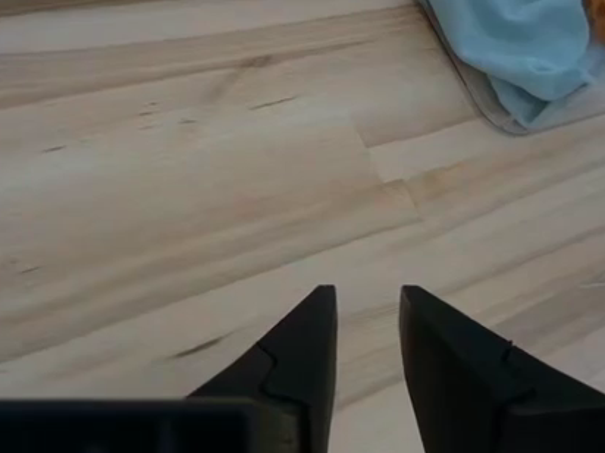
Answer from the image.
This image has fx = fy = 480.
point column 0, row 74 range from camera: 232 mm
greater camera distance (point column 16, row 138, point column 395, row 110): point column 395, row 110
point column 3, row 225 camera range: 207 mm
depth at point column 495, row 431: 58 mm
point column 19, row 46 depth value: 239 mm
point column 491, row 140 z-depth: 288 mm
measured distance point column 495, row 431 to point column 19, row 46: 268 mm
